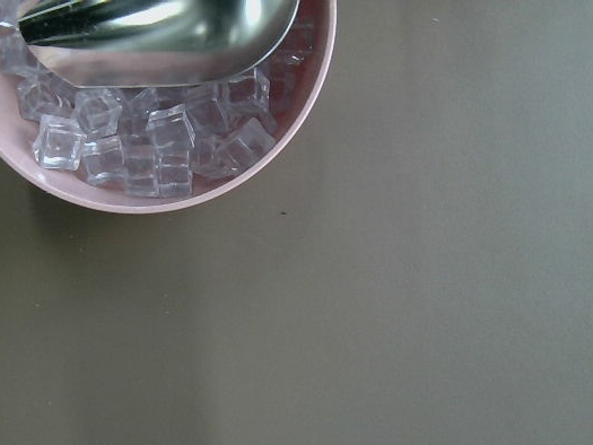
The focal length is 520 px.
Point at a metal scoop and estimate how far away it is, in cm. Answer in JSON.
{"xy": [94, 42], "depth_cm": 27.2}
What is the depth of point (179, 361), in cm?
36.0
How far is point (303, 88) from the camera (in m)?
0.288
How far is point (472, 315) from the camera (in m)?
0.348
